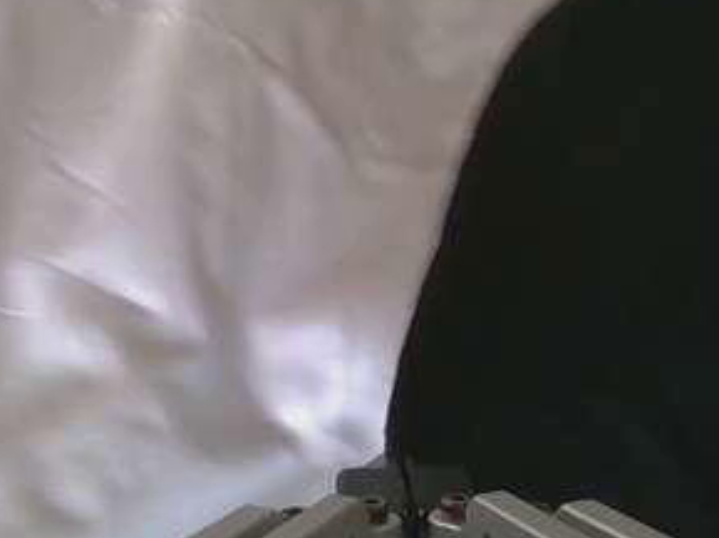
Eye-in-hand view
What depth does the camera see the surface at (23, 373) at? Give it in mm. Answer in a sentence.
The camera depth at the surface at (23, 373) is 238 millimetres.
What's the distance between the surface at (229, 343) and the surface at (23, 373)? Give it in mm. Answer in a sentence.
Measured point to point, the surface at (229, 343) and the surface at (23, 373) are 59 millimetres apart.
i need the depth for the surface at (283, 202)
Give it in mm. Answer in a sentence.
Along the camera's viewing axis, the surface at (283, 202) is 309 millimetres out.
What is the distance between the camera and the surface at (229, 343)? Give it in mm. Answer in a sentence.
Looking through the camera, the surface at (229, 343) is about 275 millimetres away.
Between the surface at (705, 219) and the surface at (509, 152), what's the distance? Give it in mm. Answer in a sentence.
Between the surface at (705, 219) and the surface at (509, 152), the distance is 71 millimetres.
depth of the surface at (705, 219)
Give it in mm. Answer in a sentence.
The surface at (705, 219) has a depth from the camera of 337 millimetres.
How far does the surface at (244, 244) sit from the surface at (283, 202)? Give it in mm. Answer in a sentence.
The distance from the surface at (283, 202) to the surface at (244, 244) is 24 millimetres.
